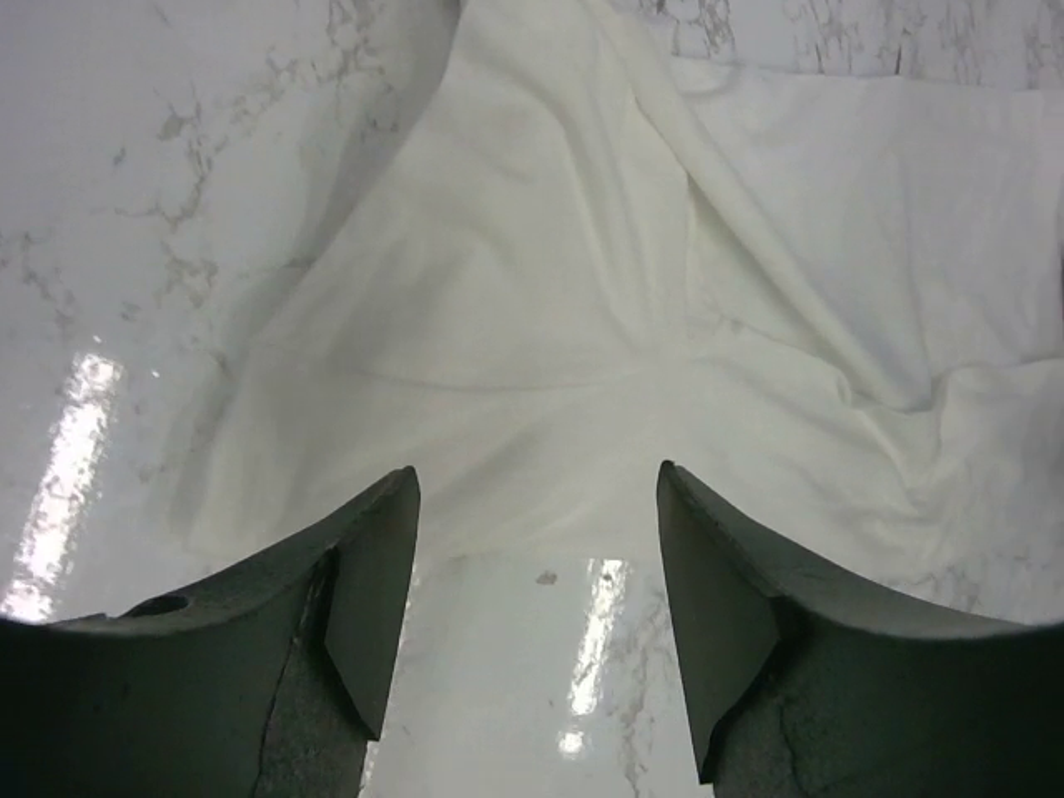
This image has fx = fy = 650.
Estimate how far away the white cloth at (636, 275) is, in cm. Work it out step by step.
True size ≈ 26.5 cm
Endpoints: (627, 556), (645, 34)
Size in the image = √((645 - 627)² + (556 - 34)²) = 522 px
Distance = focal length × true size / size in the image = 650 × 26.5 / 522 = 33.0 cm
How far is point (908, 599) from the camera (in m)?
0.077
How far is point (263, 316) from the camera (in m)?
0.252
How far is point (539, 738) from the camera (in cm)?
31.1
